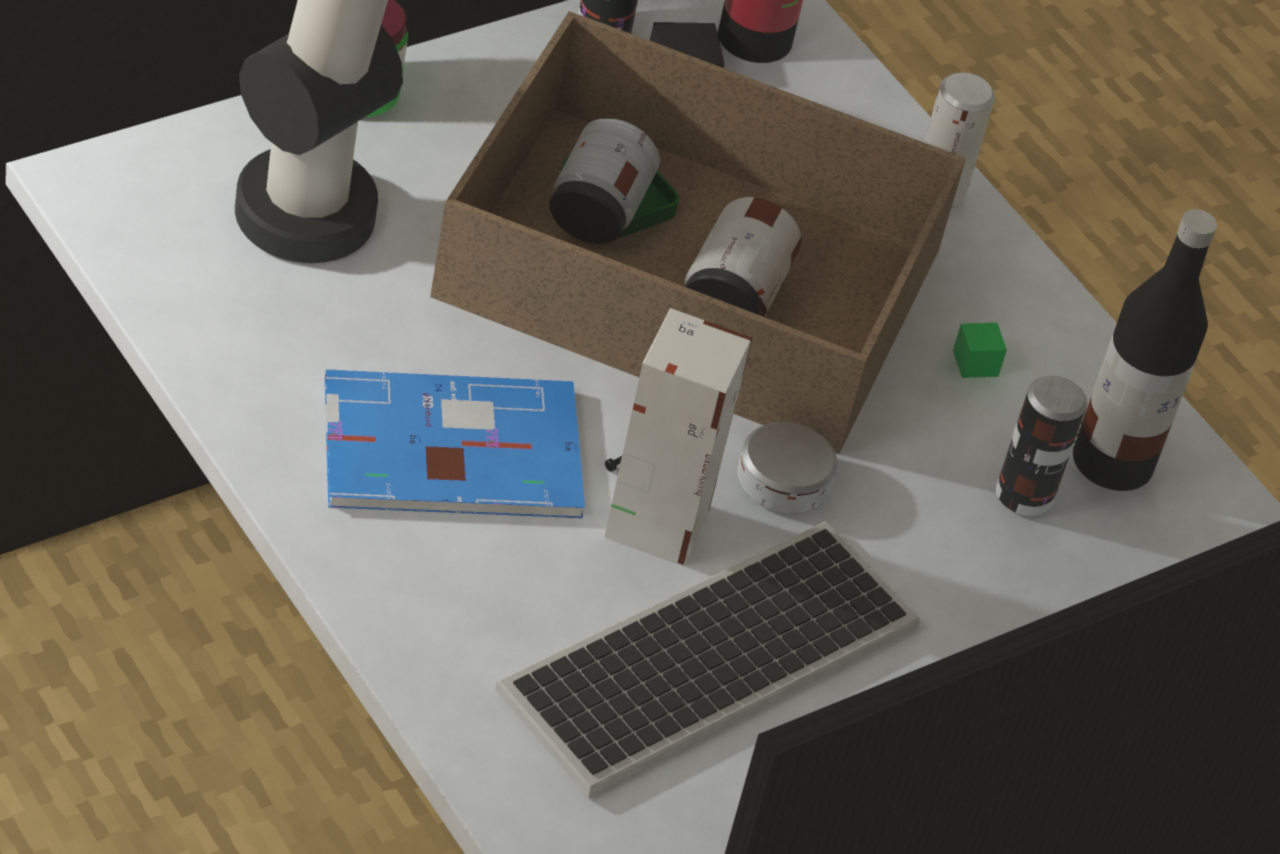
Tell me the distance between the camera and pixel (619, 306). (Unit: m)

3.29 meters.

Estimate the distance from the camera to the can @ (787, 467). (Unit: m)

3.24 meters.

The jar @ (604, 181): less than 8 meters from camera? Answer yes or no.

Yes.

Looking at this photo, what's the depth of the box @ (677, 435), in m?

3.09 meters.

